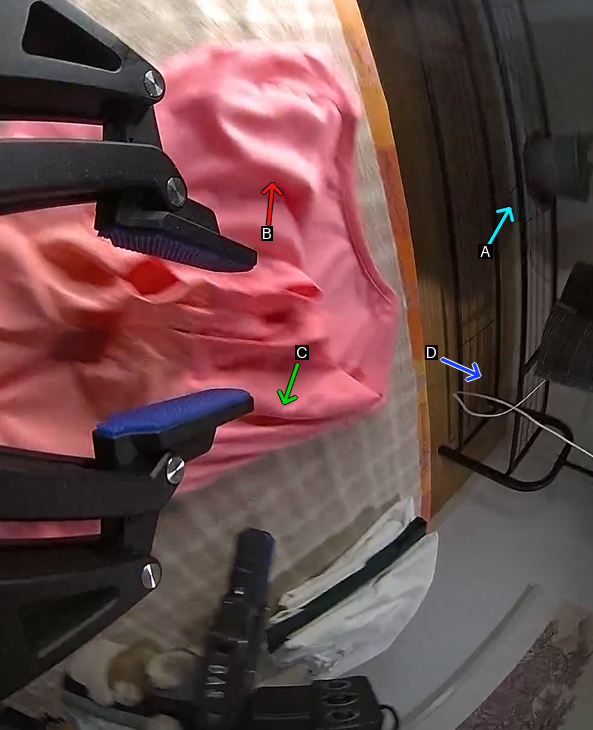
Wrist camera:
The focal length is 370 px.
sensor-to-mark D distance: 111.3 cm
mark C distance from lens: 23.1 cm
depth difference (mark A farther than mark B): 73.2 cm
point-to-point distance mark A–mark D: 56.2 cm
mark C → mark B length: 13.1 cm
